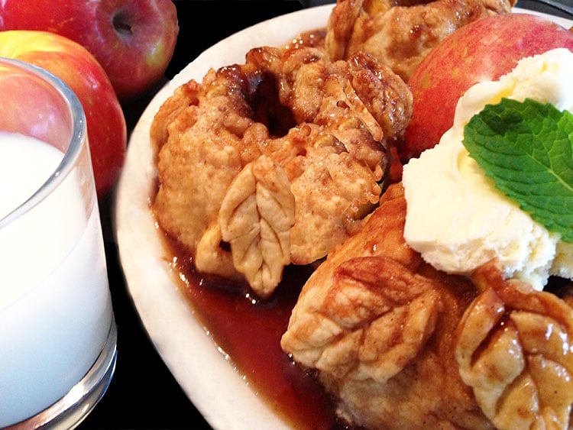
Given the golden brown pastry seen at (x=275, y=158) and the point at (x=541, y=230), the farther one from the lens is the golden brown pastry seen at (x=275, y=158).
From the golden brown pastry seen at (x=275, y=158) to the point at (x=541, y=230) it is 0.10 metres.
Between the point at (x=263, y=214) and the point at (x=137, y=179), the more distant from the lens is the point at (x=137, y=179).
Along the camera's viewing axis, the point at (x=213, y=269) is 0.31 metres out.
